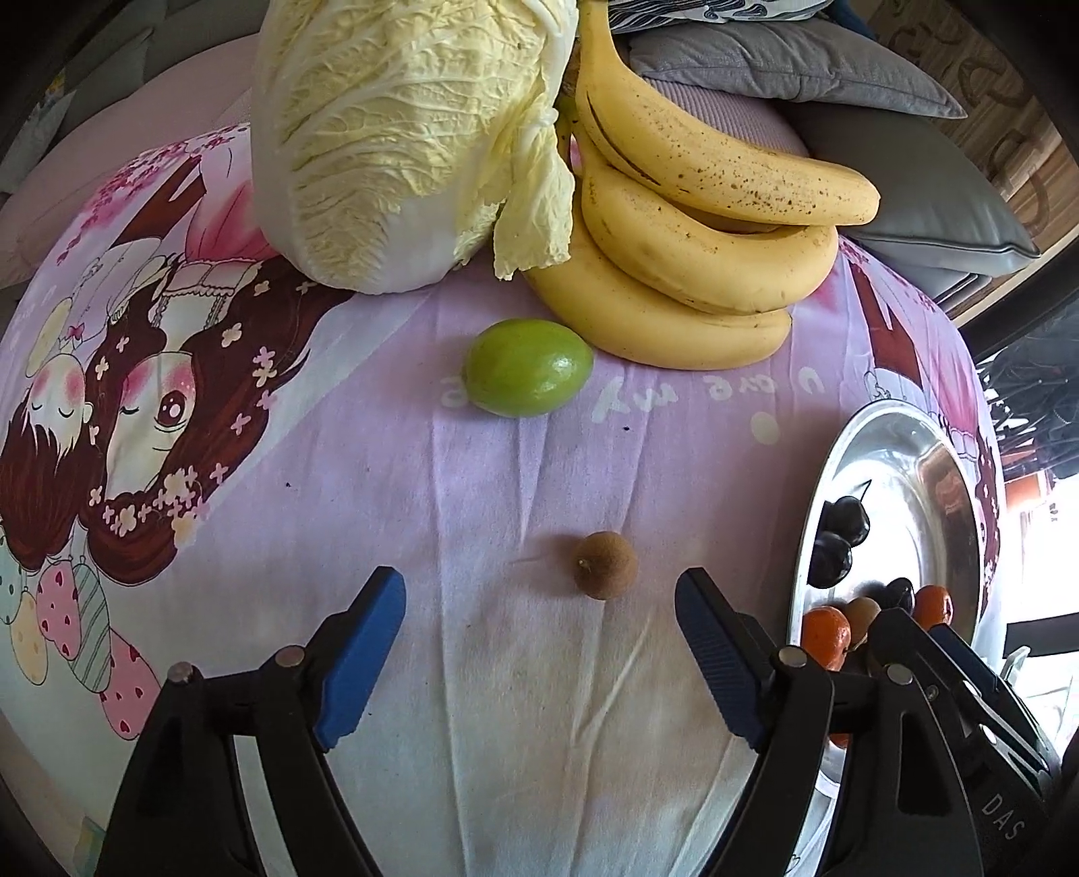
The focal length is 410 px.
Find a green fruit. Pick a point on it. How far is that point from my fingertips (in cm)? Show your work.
Where the fingertips would meet: at (536, 571), depth ~ 13.1 cm
Green fruit: at (522, 366), depth ~ 14.7 cm
Forward = object depth - fingertip depth = 14.7 - 13.1 = 1.6 cm
Right of the fingertips ~ -0.5 cm
Down from the fingertips ~ -7.0 cm
Distance = sqrt(forward**2 + right**2 + down**2) = sqrt(1.6**2 + (-0.5)**2 + (-7.0)**2) = 7.2 cm
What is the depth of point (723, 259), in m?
0.14
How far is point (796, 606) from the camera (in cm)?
13.6
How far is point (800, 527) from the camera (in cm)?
17.7
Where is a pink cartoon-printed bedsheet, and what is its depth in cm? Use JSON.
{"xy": [226, 436], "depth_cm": 14.9}
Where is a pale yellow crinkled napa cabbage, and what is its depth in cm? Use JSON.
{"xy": [402, 120], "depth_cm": 7.4}
